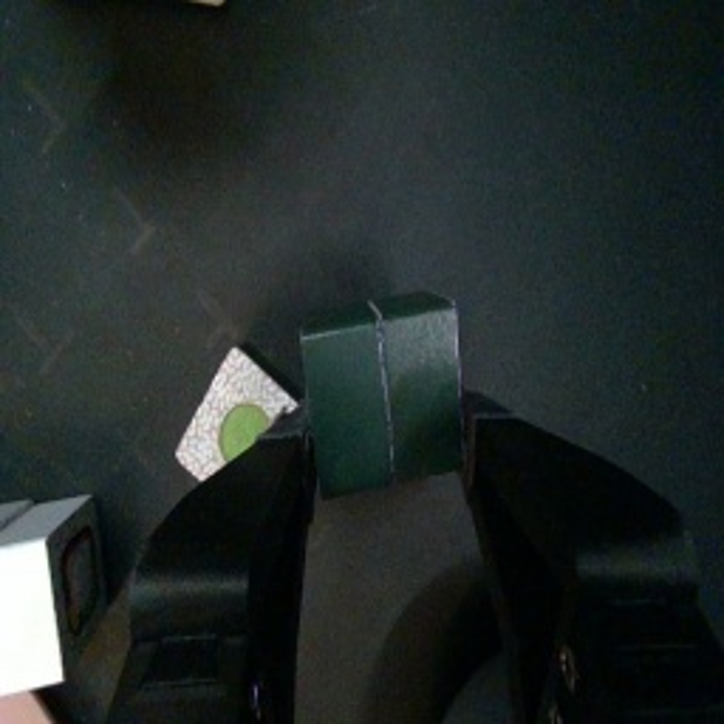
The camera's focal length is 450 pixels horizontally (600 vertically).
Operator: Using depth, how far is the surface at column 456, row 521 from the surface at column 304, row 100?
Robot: Around 15.2 cm, point to point.
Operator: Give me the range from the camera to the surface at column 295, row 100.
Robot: That's 18.6 cm.
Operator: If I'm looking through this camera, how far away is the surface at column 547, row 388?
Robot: Roughly 20.0 cm from the viewpoint.
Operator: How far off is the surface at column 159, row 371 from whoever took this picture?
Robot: 18.5 cm.
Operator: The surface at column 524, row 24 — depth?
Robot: The depth is 19.3 cm.
